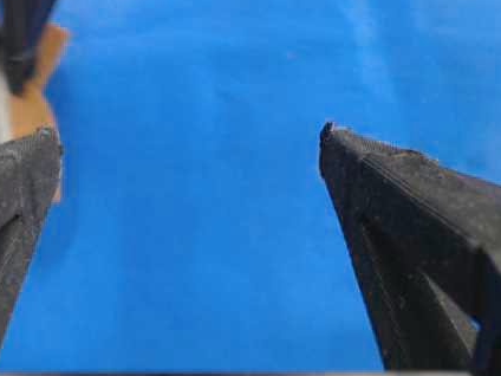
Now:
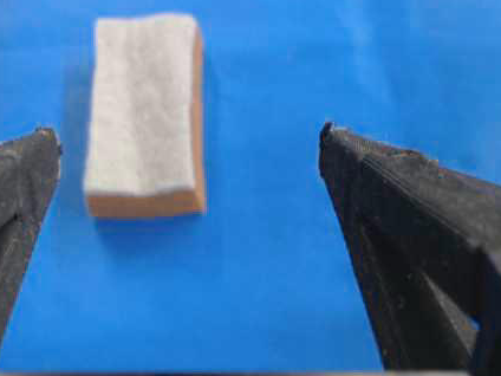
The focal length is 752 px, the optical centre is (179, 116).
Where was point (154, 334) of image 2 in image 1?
[149, 339]
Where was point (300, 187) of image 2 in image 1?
[301, 187]
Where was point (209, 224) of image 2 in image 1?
[208, 224]
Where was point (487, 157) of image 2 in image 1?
[493, 157]
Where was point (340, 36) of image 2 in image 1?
[342, 32]
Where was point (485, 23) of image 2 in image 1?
[490, 19]
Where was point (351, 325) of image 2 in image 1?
[353, 330]
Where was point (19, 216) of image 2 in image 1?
on the gripper
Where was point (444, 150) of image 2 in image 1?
[449, 150]
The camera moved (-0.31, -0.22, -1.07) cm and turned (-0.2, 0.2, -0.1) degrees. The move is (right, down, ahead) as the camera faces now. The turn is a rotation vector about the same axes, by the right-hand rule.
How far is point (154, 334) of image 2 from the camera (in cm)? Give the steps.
In image 1: (149, 339)
Lens distortion: small
Corrected for the turn = (149, 339) rotated by (0.2, -0.2, 0.1) degrees = (146, 336)
Shift in x = 146 - 154 = -8 px, too small to triangulate
Depth ≈ 34.7 cm
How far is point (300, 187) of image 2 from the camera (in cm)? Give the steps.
In image 1: (301, 187)
Lens distortion: small
Corrected for the turn = (301, 187) rotated by (0.2, -0.2, 0.1) degrees = (298, 185)
Shift in x = 298 - 300 = -2 px, too small to triangulate
Depth ≈ 37.8 cm
